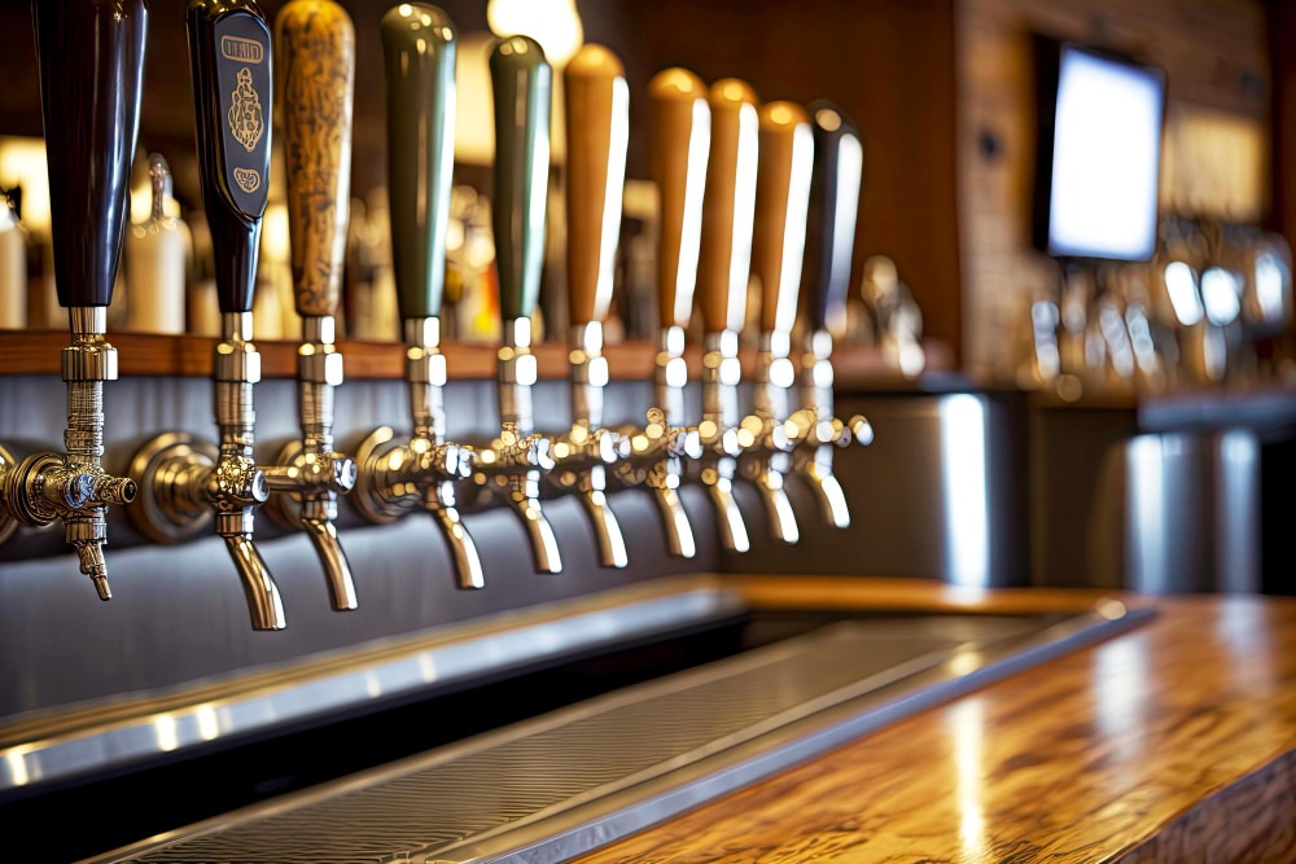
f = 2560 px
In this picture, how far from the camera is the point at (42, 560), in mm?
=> Roughly 1876 millimeters.
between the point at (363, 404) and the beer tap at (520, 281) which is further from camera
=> The point at (363, 404) is further away.
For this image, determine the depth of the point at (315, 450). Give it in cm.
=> Around 165 centimeters.
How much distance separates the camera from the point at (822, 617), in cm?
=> It's roughly 251 centimeters from the lens.
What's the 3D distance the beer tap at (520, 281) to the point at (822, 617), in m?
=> Somewhere around 0.82 meters.
